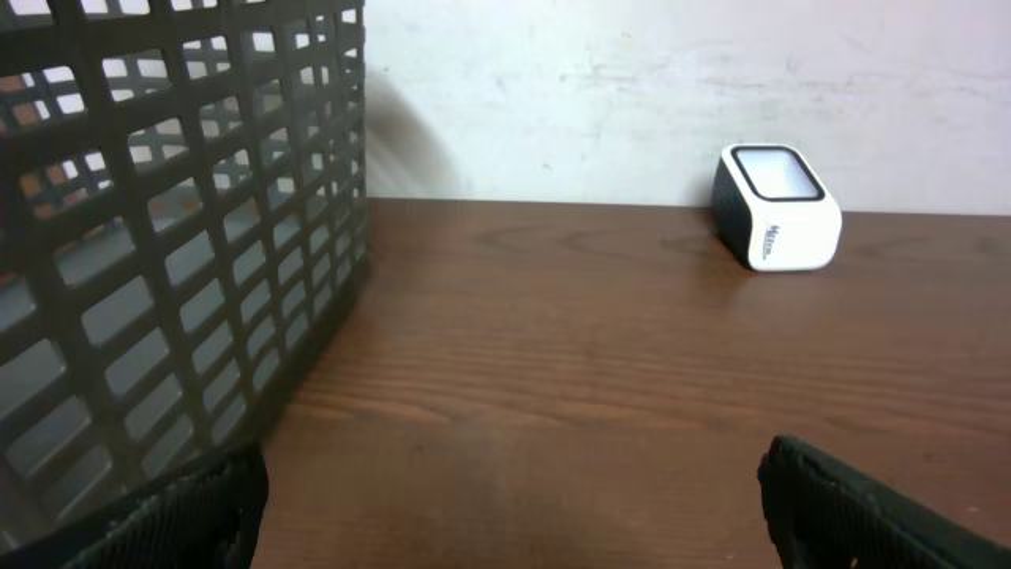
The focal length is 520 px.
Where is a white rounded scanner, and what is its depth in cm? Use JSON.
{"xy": [777, 214], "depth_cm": 45.5}
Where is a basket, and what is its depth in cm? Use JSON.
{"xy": [184, 220], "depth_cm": 19.6}
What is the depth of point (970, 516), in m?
0.273
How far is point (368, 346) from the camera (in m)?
0.387
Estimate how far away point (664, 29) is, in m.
0.508
